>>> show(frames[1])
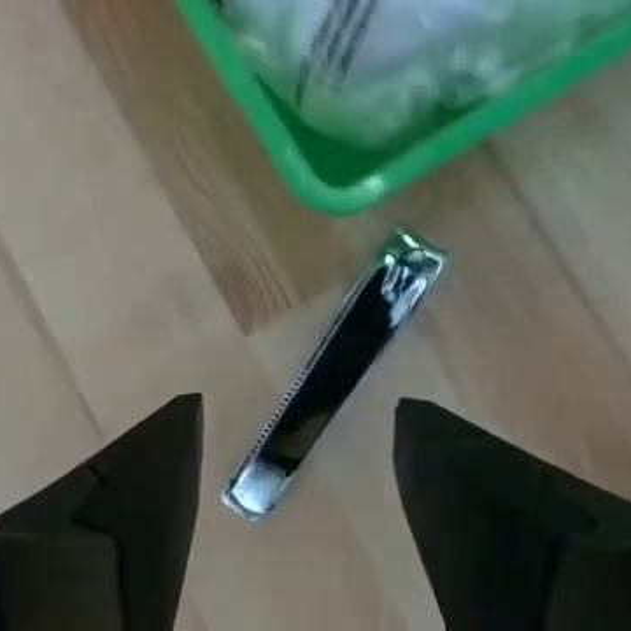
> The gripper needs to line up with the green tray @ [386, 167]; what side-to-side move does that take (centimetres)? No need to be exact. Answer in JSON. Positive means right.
{"right_cm": 1}
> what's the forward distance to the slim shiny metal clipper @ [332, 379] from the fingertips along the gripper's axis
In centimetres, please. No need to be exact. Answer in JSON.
{"estimate_cm": 3}
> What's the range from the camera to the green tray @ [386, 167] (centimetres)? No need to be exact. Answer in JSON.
{"estimate_cm": 8}
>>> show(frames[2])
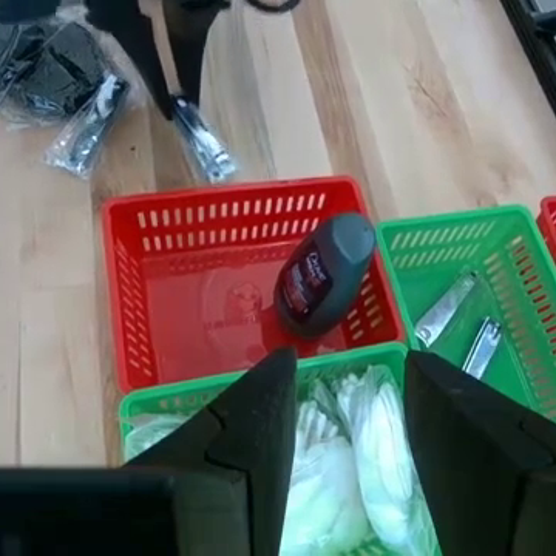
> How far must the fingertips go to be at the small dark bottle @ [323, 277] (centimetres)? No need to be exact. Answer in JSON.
{"estimate_cm": 14}
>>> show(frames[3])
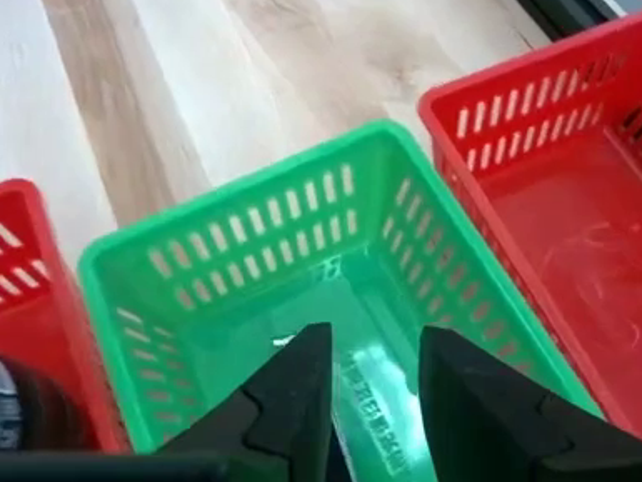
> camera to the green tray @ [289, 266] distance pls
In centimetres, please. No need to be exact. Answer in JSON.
{"estimate_cm": 21}
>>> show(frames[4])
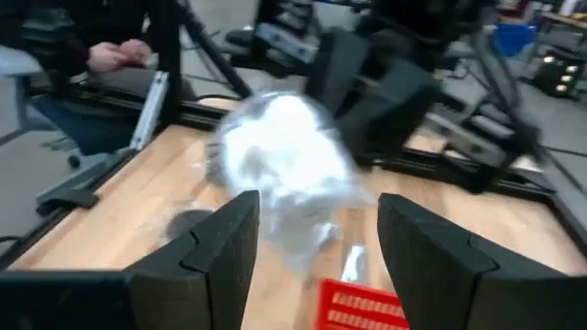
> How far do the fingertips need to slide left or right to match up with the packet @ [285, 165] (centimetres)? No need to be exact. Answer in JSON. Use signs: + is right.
{"right_cm": -1}
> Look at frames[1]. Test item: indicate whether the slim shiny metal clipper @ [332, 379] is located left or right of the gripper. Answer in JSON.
{"estimate": "right"}
